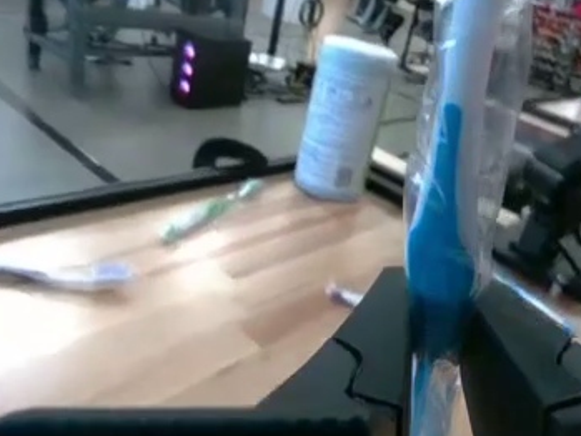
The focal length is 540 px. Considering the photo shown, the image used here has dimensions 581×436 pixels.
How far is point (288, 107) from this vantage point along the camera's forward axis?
439.1cm

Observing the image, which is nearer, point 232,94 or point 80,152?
point 80,152

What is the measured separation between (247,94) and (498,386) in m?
4.480

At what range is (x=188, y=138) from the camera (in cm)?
336.4

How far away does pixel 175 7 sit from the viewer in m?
3.897

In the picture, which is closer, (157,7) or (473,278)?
(473,278)

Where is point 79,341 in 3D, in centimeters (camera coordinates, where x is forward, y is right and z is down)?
(45.9, -16.3, 9.7)

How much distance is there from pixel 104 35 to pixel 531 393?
417.8cm

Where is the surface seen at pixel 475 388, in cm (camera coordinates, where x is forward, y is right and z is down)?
(8.0, 2.8, 2.6)

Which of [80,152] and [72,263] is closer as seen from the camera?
[72,263]

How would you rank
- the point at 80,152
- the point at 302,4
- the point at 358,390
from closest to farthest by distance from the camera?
the point at 358,390 → the point at 80,152 → the point at 302,4

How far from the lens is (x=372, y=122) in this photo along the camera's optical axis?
0.734m

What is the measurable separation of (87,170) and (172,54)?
149.7 cm

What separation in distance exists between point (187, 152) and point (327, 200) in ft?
8.179

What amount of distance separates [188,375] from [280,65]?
175.88 inches

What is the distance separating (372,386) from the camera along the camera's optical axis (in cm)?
6.0

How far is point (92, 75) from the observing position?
160.53 inches

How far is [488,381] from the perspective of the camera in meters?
0.073

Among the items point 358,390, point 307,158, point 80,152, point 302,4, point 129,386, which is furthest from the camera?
point 302,4

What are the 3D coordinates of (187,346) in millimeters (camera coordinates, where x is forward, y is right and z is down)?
(470, -83, 107)

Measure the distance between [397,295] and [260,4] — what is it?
4.858m

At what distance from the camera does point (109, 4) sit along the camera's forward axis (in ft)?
11.970

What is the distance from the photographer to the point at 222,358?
1.523 ft
